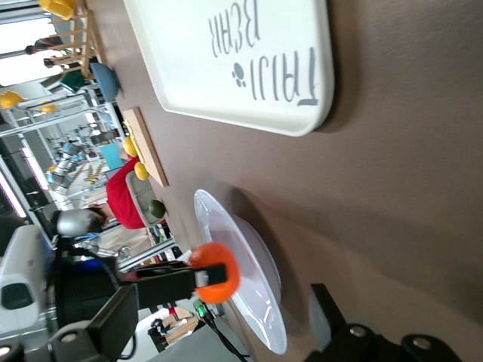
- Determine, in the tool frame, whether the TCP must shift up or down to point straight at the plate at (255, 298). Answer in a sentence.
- In the tool frame, pointing straight at the plate at (255, 298) requires the gripper to move down.
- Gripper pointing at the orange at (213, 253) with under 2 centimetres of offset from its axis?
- no
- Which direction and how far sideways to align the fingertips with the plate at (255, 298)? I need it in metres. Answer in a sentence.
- Compared with the fingertips, the plate at (255, 298) sits off to the side by 0.030 metres to the right.
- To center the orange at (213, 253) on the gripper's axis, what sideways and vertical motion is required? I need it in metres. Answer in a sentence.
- To center the orange at (213, 253) on the tool axis, the gripper moves 0.023 metres to the left and 0.048 metres down.
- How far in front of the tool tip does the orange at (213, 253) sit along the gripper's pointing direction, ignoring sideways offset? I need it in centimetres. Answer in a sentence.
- For the fingertips to be even with the orange at (213, 253), the arm must advance 18.6 centimetres.
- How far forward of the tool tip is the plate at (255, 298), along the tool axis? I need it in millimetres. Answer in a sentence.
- The along-axis distance from the fingertips to the plate at (255, 298) works out to 222 millimetres.
